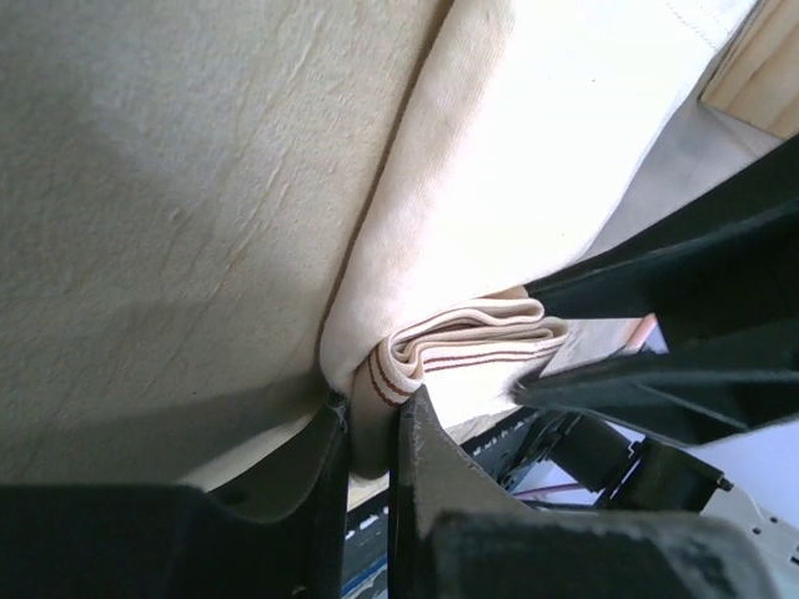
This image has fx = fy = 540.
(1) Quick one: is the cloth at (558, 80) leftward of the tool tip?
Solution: no
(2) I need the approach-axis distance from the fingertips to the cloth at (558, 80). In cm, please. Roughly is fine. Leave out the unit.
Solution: 4
